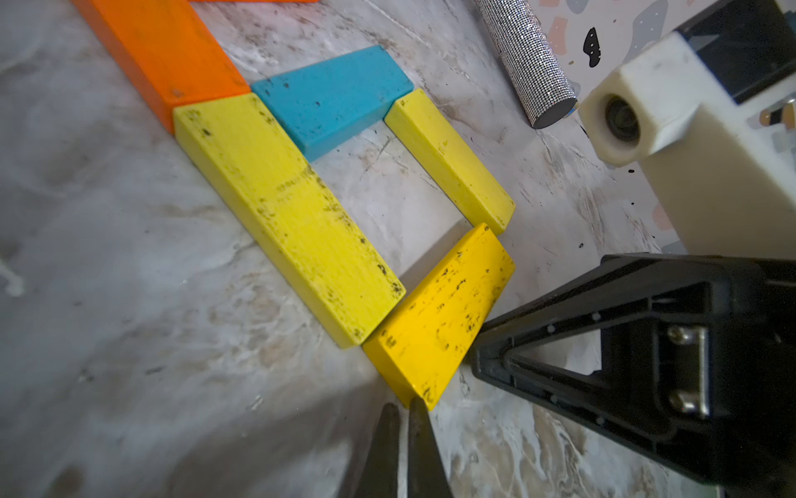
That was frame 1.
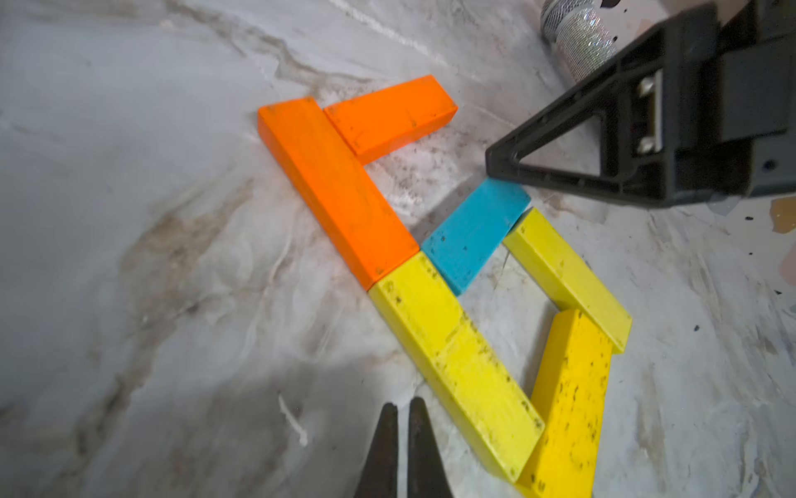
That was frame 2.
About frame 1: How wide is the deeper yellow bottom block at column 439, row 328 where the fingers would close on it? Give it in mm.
32

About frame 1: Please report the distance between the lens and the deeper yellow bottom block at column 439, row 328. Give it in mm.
108

